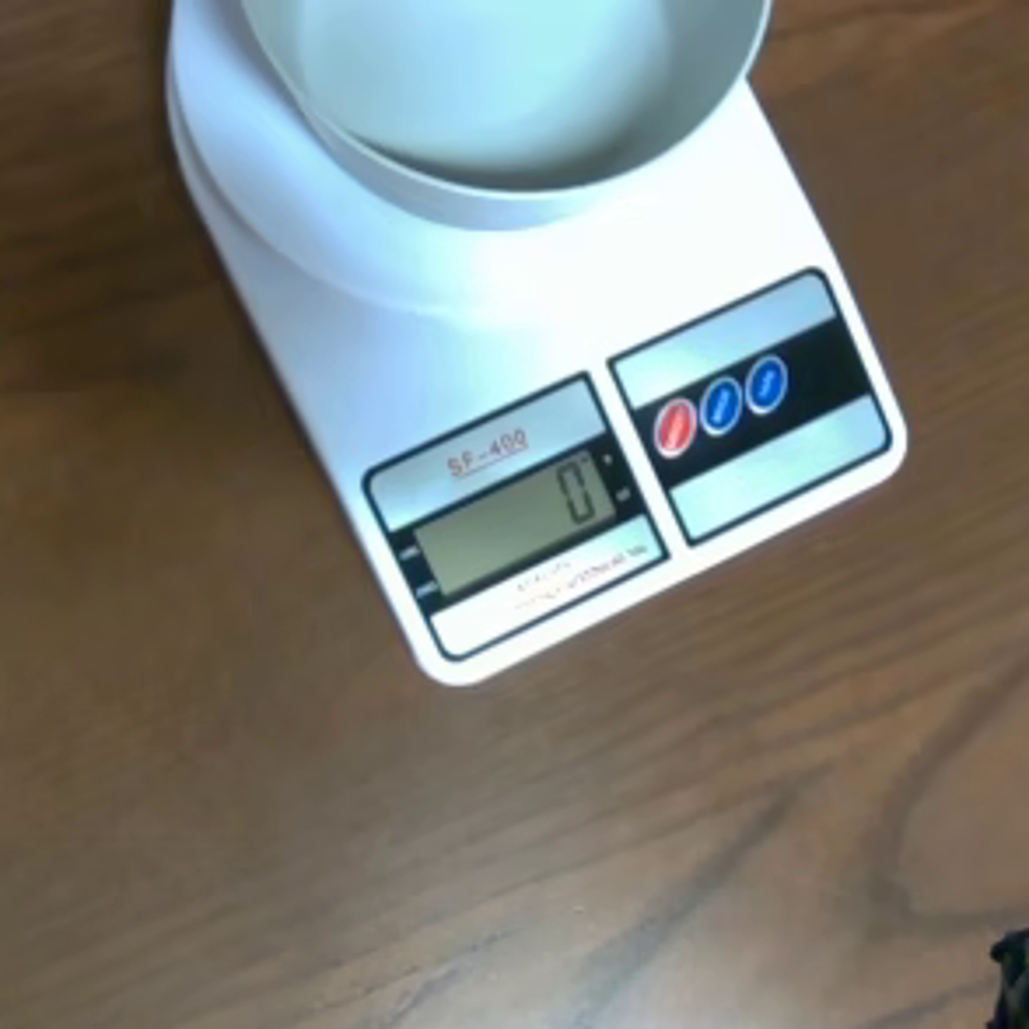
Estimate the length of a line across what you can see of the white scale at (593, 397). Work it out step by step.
Actual span ~ 15.0 cm
Opposite edges: (278, 366), (769, 128)
Apparent span = sqrt((769 - 278)**2 + (366 - 128)**2) = 546 px
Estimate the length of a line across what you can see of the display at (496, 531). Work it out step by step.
Actual span ~ 5.1 cm
Opposite edges: (430, 562), (601, 482)
Apparent span = sqrt((601 - 430)**2 + (562 - 482)**2) = 189 px
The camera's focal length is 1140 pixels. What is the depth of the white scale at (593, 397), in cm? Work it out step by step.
Distance = focal length * actual span / apparent span = 1140 * 15.0 / 546 = 31.3 cm
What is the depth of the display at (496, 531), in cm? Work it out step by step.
Distance = focal length * actual span / apparent span = 1140 * 5.1 / 189 = 30.8 cm
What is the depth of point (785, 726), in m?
0.326
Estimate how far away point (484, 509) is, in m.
0.300
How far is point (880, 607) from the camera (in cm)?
33.1
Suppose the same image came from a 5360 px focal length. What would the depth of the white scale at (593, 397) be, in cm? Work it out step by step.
Distance = focal length * actual span / apparent span = 5360 * 15.0 / 546 = 147.3 cm
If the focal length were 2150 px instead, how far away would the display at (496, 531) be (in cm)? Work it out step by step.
Distance = focal length * actual span / apparent span = 2150 * 5.1 / 189 = 58.0 cm
